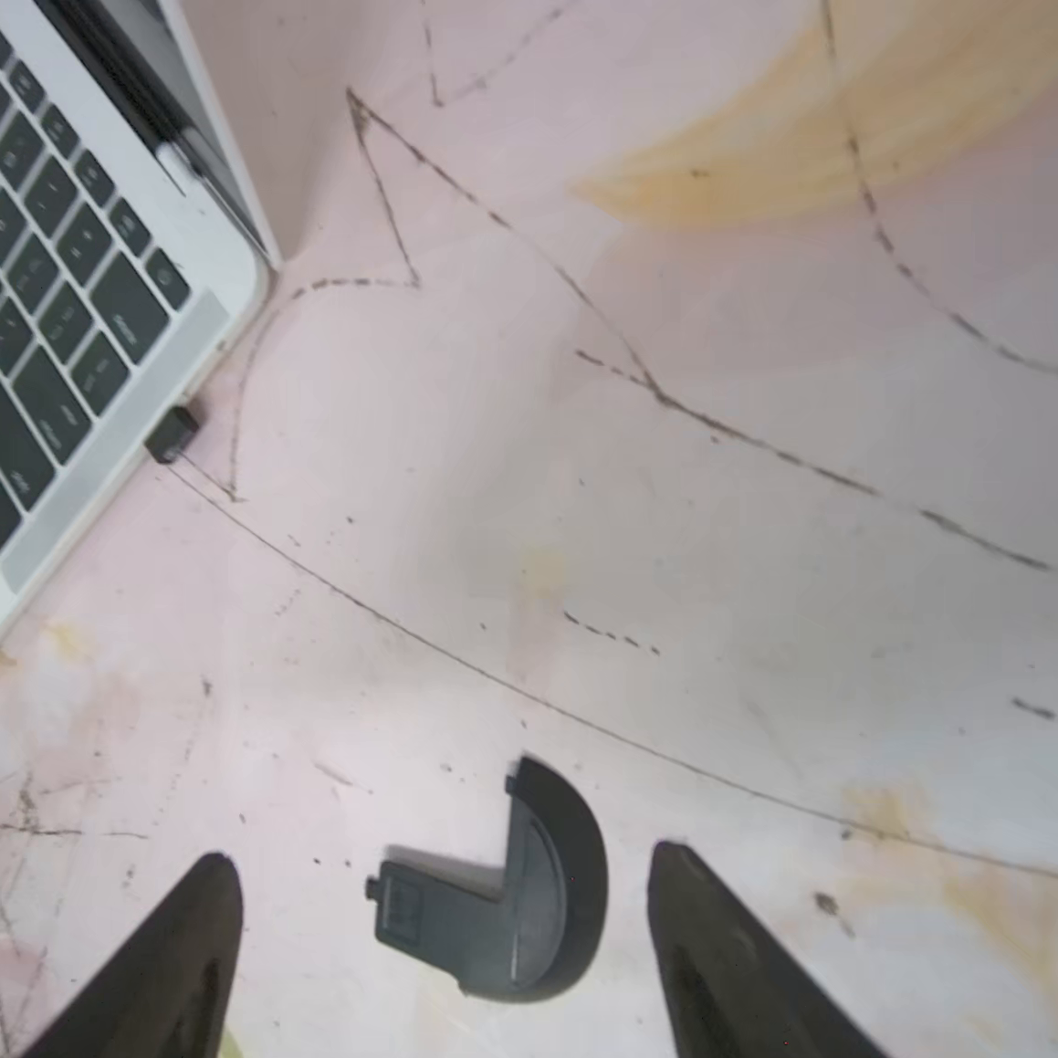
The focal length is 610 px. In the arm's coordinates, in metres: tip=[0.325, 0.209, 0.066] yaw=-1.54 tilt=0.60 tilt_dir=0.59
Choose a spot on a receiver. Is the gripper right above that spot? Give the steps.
Receiver: at (174, 434)
Spot straight below the gripper: (514, 780)
Offset right in the picture ≈ -0.090 m
Offset up in the picture ≈ 0.079 m
Picture right, in the arm's axes = (cos(yaw), sin(yaw)) = (cos(-1.54), sin(-1.54)) = (0.031, -1.000)
Picture up, in the arm's axes = (-sin(yaw), cos(yaw)) = (1.000, 0.031)
Move = offset right × picture right + offset up × picture up = -0.090 × (0.031, -1.000) + 0.079 × (1.000, 0.031) = (0.076, 0.092) m
Goal = tip + move = (0.325, 0.209) + (0.076, 0.092) = (0.401, 0.301) m
Length of the move = √(0.076² + 0.092²) = 0.119 m
Lined up (within 0.02 m)? 0.119 ≥ 0.02, so no
